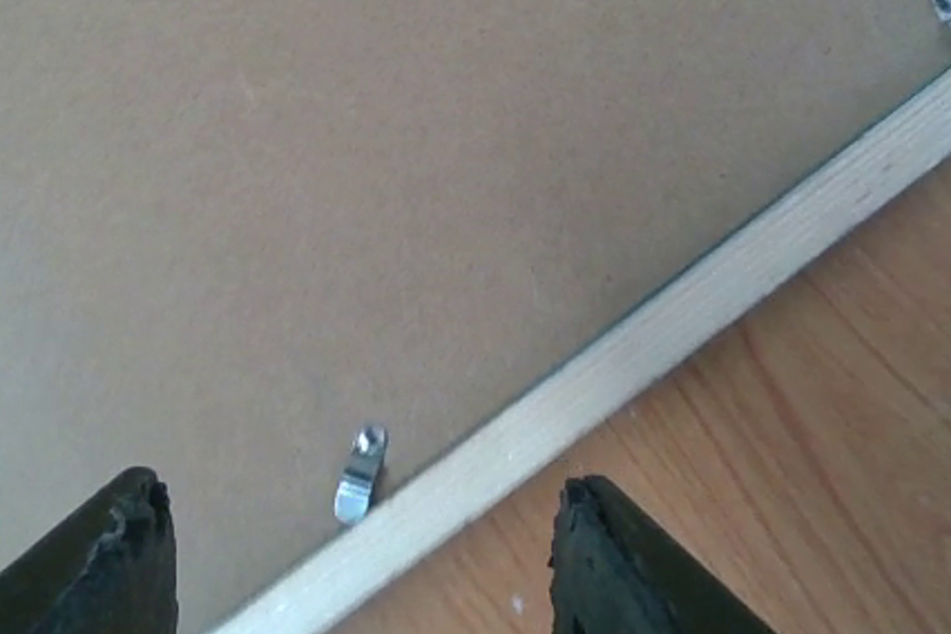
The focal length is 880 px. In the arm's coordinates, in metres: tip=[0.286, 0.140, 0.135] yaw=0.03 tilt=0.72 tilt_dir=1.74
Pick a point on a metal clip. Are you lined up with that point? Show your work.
Metal clip: pixel (367, 452)
Going straight down, the gripper lands at: (435, 454)
Offset right in the picture: about -0.017 m
Offset up in the picture: about 0.001 m
Picture right, in the arm's axes = (cos(yaw), sin(yaw)) = (cos(0.03), sin(0.03)) = (1.000, 0.030)
Picture up, in the arm's axes = (-sin(yaw), cos(yaw)) = (-0.030, 1.000)
Move = offset right * picture right + offset up * picture up = -0.017 * (1.000, 0.030) + 0.001 * (-0.030, 1.000) = (-0.017, 0.000) m
New position = tip + move = (0.286, 0.140) + (-0.017, 0.000) = (0.269, 0.140) m
Distance to move = sqrt((-0.017)^2 + 0.000^2) = 0.017 m
Lined up (within 0.02 m)? 0.017 < 0.02, so yes
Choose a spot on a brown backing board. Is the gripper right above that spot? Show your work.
Brown backing board: pixel (248, 61)
Going straight down, the gripper lands at: (435, 454)
Offset right in the picture: about -0.050 m
Offset up in the picture: about 0.107 m
Picture right, in the arm's axes = (cos(yaw), sin(yaw)) = (cos(0.03), sin(0.03)) = (1.000, 0.030)
Picture up, in the arm's axes = (-sin(yaw), cos(yaw)) = (-0.030, 1.000)
Move = offset right * picture right + offset up * picture up = -0.050 * (1.000, 0.030) + 0.107 * (-0.030, 1.000) = (-0.053, 0.105) m
New position = tip + move = (0.286, 0.140) + (-0.053, 0.105) = (0.233, 0.245) m
Distance to move = sqrt((-0.053)^2 + 0.105^2) = 0.118 m
Lined up (within 0.02 m)? 0.118 >= 0.02, so no
